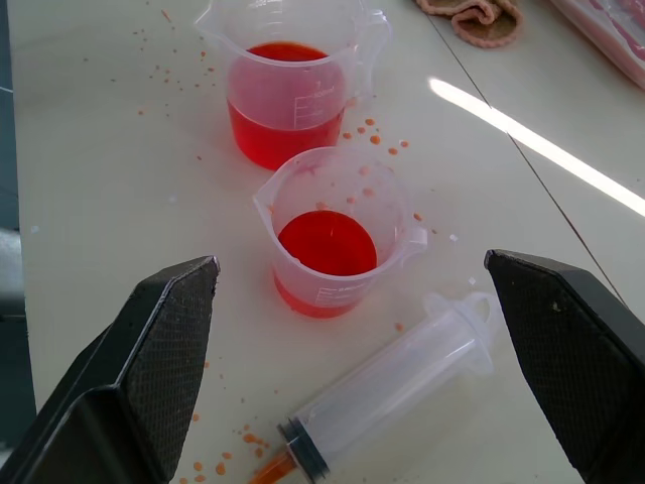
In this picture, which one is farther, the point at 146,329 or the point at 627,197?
the point at 627,197

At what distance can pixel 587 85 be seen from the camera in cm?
39.0

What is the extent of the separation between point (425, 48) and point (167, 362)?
15.99 inches

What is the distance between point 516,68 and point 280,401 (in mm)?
378

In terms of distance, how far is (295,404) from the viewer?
23.5 centimetres

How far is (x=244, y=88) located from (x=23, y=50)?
0.234 metres

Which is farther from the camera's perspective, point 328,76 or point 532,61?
point 532,61

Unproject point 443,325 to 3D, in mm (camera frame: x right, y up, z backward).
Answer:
(80, -53, -254)

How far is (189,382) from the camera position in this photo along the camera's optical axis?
7.9cm

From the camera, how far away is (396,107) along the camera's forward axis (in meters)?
0.354

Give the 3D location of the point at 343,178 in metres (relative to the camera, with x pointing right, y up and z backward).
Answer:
(0.015, 0.037, -0.238)

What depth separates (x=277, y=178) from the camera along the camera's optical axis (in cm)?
21.4

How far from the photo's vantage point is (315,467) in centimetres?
20.2

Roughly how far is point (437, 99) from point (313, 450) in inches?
12.07

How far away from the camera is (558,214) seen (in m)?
0.322

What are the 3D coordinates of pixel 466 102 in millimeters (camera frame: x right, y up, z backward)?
(136, 128, -365)

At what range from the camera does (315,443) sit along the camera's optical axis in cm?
21.6

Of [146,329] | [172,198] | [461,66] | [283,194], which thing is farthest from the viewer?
[461,66]

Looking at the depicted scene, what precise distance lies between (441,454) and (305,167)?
7.08 inches

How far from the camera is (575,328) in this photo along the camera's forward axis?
0.224 ft

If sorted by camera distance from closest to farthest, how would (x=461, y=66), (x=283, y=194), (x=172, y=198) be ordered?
(x=283, y=194), (x=172, y=198), (x=461, y=66)

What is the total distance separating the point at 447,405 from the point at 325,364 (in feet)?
0.250
